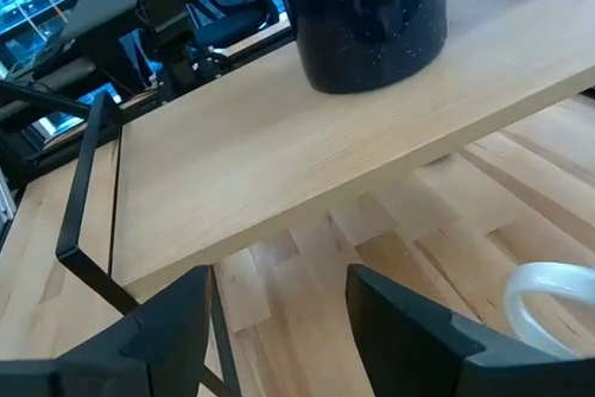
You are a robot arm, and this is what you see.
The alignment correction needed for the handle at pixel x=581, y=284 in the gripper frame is 12.4 cm right and 2.5 cm down.
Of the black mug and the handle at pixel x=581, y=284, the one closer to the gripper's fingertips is the handle.
